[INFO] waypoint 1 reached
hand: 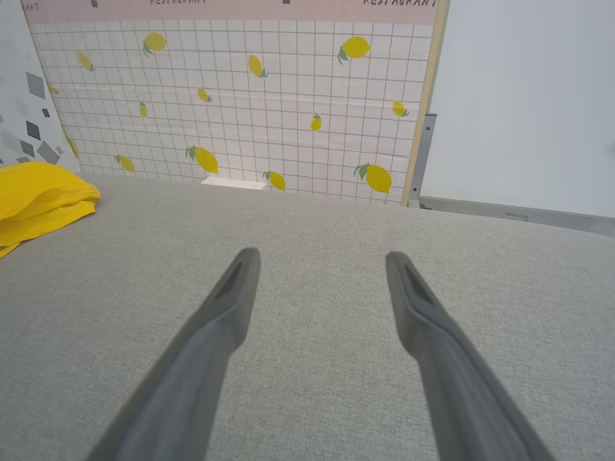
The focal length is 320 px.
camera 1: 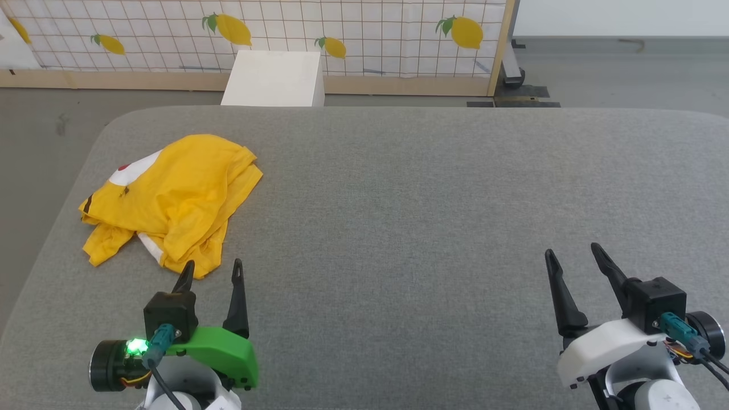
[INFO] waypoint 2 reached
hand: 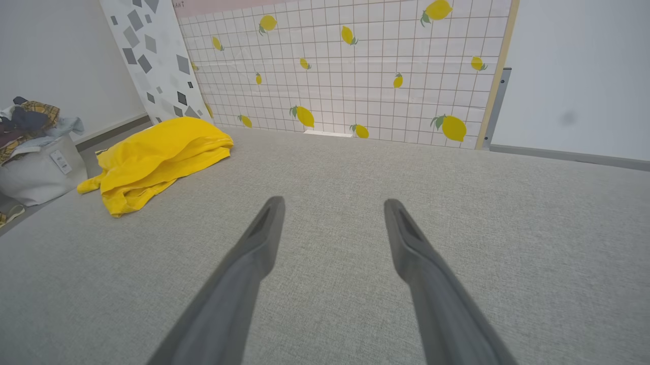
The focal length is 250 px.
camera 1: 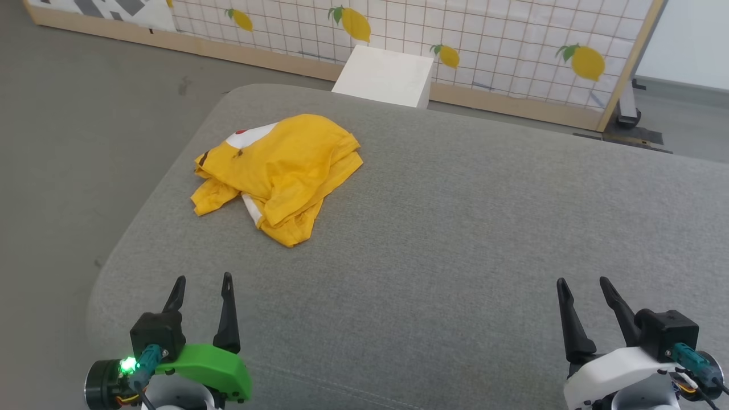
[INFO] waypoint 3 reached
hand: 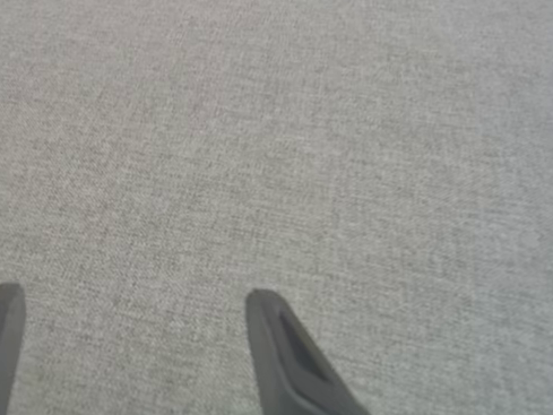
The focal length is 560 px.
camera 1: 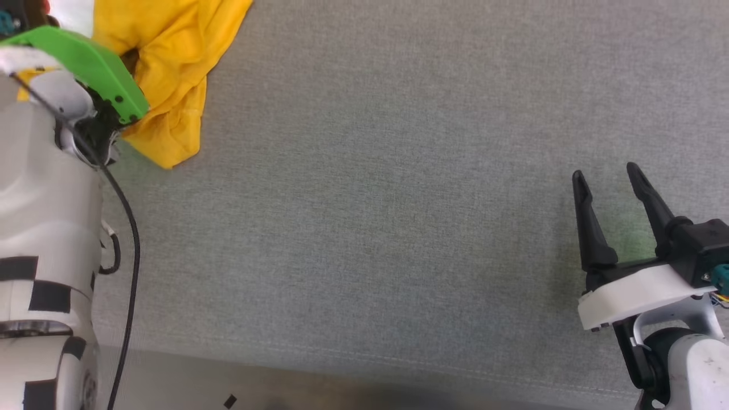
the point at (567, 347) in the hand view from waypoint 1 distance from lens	271 mm
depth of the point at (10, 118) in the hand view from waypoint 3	176 mm
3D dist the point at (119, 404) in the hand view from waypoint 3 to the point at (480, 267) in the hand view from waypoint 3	98 mm
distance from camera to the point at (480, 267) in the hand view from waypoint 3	161 mm
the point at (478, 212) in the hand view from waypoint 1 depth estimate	1148 mm
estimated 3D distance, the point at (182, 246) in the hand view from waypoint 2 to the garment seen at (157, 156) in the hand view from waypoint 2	192 mm
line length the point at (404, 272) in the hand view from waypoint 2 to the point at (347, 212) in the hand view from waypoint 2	212 mm
